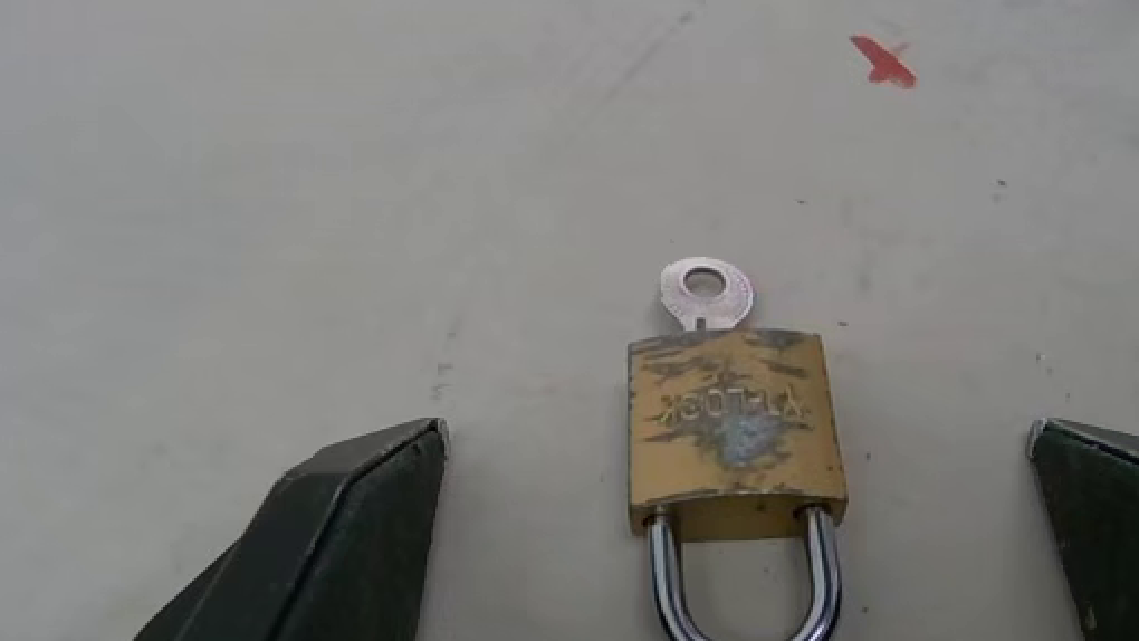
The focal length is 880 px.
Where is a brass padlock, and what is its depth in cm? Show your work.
Location: (731, 405)
Endpoints: (630, 470), (839, 467)
Size in pixels = sqrt((839 - 630)^2 + (470 - 467)^2) = 209 px
Real size ≈ 2.2 cm
Depth = focal length * real size / size in pixels = 880 * 2.2 / 209 = 9.3 cm
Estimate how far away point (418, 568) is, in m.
0.092
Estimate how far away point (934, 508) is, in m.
0.096
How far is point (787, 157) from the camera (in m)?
0.127
